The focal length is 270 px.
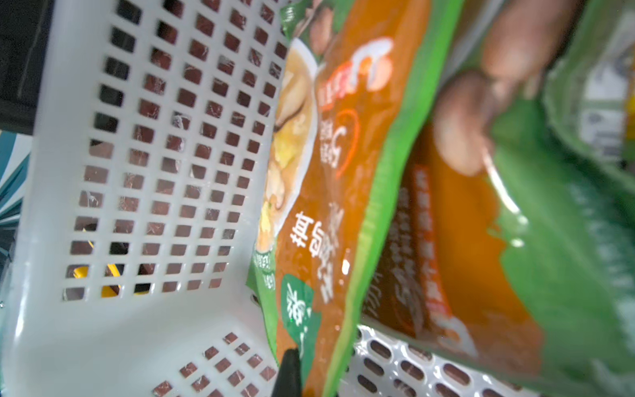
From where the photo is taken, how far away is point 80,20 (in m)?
0.096

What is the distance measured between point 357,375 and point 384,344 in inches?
0.89

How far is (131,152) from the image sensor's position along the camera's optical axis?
0.388 feet

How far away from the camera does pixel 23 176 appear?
374 mm

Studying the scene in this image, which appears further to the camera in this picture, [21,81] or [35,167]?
[21,81]

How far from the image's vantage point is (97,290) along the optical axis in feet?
0.400

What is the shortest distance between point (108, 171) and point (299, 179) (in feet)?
0.281

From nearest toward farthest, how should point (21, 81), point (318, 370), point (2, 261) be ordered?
point (318, 370) < point (21, 81) < point (2, 261)

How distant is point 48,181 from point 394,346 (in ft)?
0.538

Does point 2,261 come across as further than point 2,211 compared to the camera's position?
Yes

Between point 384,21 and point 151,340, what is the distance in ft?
0.549

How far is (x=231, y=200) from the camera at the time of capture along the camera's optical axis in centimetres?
16.0

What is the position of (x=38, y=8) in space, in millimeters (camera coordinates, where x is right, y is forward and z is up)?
(-190, 180, 121)

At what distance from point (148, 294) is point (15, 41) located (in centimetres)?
19.3

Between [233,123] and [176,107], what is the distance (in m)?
0.030

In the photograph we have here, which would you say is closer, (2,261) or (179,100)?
(179,100)

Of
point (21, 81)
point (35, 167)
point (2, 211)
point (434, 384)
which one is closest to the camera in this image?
point (35, 167)

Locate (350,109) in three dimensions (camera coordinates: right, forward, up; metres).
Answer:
(0.008, 0.067, 0.020)

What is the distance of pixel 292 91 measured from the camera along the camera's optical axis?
11.2 centimetres

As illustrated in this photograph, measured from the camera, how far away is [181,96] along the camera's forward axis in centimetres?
12.6

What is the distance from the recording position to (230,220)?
16.4 centimetres

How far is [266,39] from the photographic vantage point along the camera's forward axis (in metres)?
0.146

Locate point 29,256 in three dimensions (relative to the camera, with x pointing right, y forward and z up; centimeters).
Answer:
(-11.8, 10.4, -2.2)
